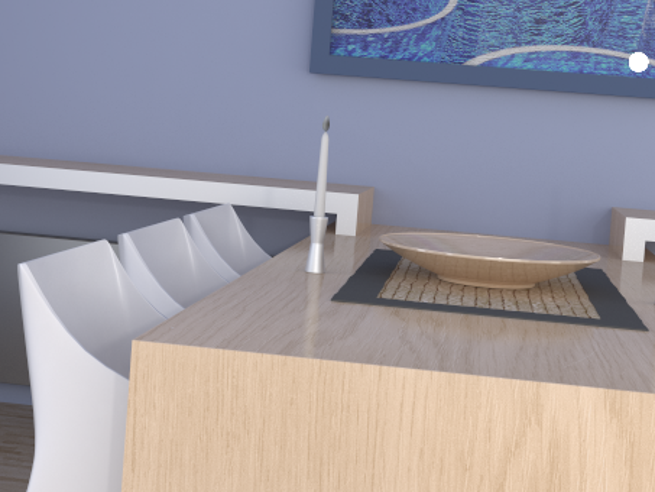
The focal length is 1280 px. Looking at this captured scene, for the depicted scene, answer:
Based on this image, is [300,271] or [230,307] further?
[300,271]

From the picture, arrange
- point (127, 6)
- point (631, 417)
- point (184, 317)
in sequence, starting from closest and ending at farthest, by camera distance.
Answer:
point (631, 417) → point (184, 317) → point (127, 6)

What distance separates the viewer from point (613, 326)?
7.80 ft

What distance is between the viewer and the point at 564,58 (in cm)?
400

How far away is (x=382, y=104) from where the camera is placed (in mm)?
4159

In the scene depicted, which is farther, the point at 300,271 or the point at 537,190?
the point at 537,190

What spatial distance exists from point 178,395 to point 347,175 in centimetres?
235

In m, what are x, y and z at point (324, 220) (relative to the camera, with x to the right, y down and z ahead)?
(-0.01, -0.06, 2.82)

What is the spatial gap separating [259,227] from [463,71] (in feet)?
2.78

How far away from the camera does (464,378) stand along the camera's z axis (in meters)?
1.85

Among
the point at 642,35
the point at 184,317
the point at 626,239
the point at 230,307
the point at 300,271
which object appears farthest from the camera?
the point at 642,35

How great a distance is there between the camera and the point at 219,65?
422 cm

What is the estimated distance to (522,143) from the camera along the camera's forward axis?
4107 millimetres

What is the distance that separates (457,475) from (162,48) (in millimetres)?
2677

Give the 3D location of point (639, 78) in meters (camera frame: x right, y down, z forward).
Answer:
(0.97, -0.52, 3.97)

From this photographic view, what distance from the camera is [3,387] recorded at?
442 centimetres

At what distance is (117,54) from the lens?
4.26 m

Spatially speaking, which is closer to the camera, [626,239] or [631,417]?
[631,417]

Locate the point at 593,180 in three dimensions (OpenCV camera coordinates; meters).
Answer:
(0.85, -0.21, 4.09)

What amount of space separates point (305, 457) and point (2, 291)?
2645 mm

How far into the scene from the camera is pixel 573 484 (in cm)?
184

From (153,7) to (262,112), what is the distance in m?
0.50

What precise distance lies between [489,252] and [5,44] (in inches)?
80.8
